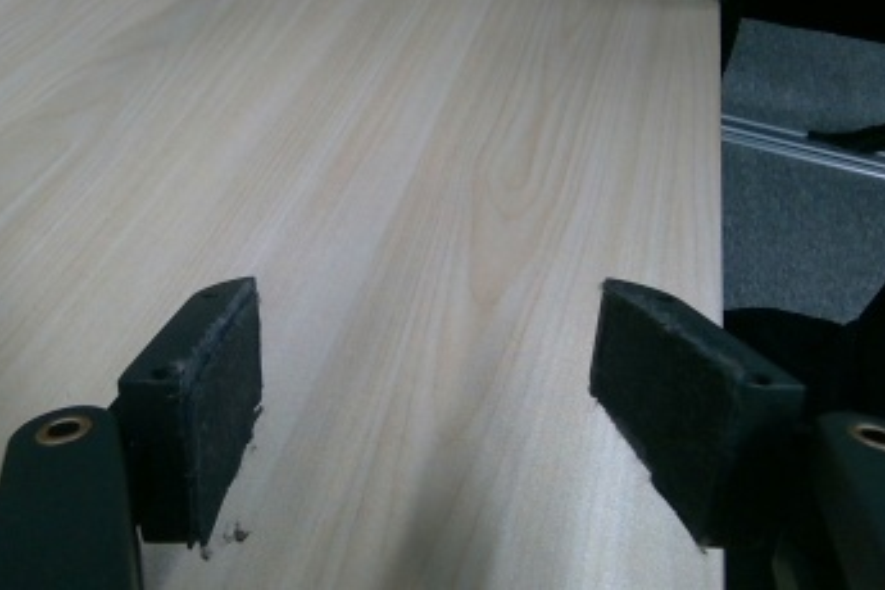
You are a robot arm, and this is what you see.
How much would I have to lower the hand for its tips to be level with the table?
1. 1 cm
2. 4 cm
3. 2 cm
2
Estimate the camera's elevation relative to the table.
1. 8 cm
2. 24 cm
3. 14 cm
3
